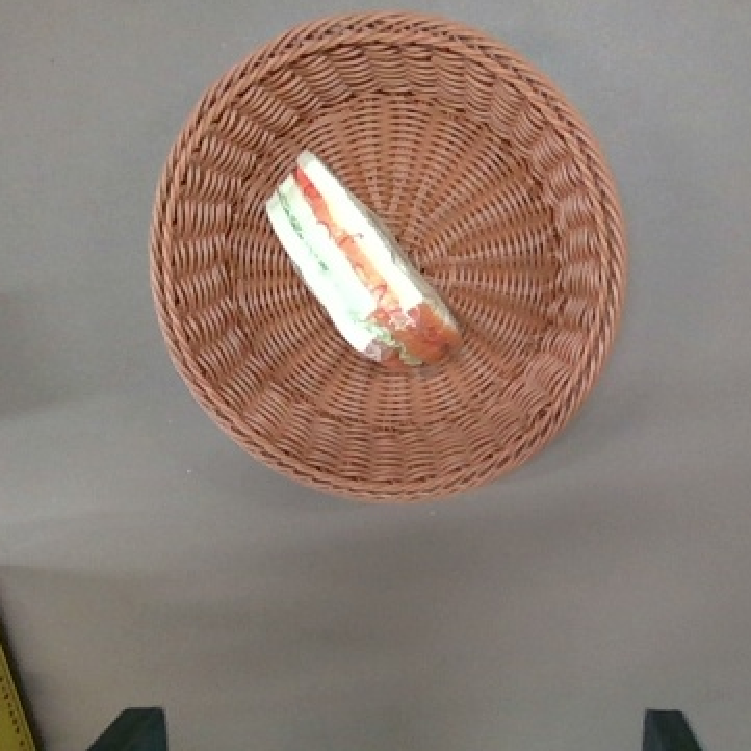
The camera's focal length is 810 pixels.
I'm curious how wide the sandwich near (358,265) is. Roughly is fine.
2 in
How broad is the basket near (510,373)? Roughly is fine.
11 in
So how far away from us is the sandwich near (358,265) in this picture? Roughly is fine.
18 in
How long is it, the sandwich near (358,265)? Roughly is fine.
6 in
